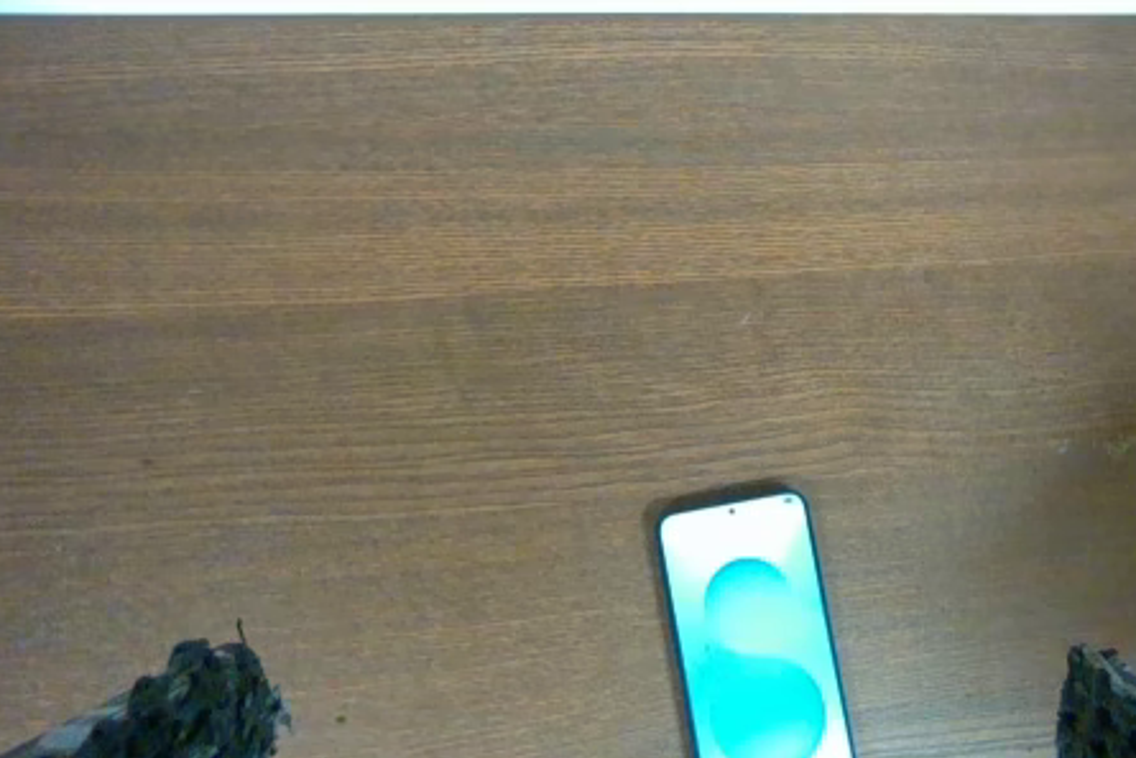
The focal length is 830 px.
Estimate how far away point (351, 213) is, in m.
0.403
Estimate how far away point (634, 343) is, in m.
0.416
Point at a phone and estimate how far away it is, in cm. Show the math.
Pixel: (767, 708)
Endpoints: (686, 678), (834, 651)
Apparent span = sqrt((834 - 686)**2 + (678 - 651)**2) = 150 px
True span ~ 7.3 cm
Distance = focal length * true span / apparent span = 830 * 7.3 / 150 = 40.4 cm
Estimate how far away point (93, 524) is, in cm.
36.6
